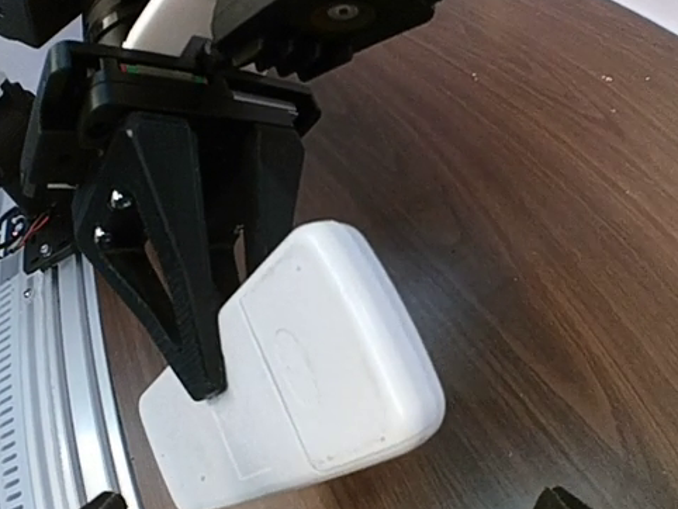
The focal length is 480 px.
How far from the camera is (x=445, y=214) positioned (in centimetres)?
34.6

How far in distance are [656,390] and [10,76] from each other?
0.77 meters

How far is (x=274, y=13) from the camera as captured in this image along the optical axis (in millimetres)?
96

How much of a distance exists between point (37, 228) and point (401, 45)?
1.456 ft

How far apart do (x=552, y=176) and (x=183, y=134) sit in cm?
30.9

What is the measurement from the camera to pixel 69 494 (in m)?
0.26

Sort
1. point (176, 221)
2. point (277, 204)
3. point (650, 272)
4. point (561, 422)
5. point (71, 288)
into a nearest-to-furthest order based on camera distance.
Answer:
1. point (176, 221)
2. point (277, 204)
3. point (561, 422)
4. point (650, 272)
5. point (71, 288)

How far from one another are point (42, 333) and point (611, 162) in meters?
0.50

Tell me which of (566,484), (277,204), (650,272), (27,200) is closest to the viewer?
(277,204)

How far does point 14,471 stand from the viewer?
279 millimetres

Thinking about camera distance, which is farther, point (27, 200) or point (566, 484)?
point (27, 200)

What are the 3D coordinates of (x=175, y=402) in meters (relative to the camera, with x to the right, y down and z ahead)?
(-0.055, 0.049, 0.148)

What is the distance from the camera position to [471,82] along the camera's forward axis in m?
0.44

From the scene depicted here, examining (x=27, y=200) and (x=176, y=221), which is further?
(x=27, y=200)

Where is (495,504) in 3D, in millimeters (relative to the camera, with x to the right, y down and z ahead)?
(85, 132, 222)

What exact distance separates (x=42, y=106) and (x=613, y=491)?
30.6cm

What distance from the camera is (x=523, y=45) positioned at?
1.534ft

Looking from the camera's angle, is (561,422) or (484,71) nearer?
(561,422)

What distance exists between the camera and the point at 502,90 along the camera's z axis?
0.42 meters

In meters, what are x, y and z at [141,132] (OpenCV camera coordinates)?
(-0.052, -0.032, 0.116)

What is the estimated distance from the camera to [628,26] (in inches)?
18.46

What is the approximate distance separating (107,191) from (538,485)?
0.24 metres

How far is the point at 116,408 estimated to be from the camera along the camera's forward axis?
302 mm
